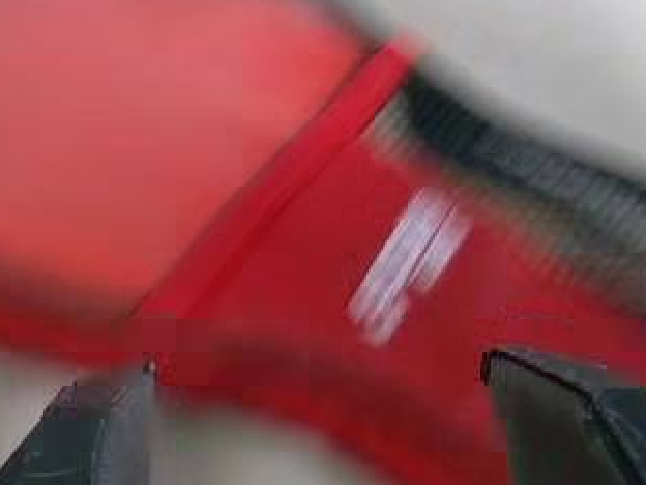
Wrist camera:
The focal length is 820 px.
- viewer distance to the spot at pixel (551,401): 9 cm.
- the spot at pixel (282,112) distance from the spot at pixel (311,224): 4 cm.
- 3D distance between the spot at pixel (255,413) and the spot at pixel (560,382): 8 cm.
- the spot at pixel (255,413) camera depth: 16 cm.
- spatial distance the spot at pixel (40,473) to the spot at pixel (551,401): 5 cm.
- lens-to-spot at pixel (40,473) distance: 7 cm.
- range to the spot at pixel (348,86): 21 cm.
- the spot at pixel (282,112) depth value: 21 cm.
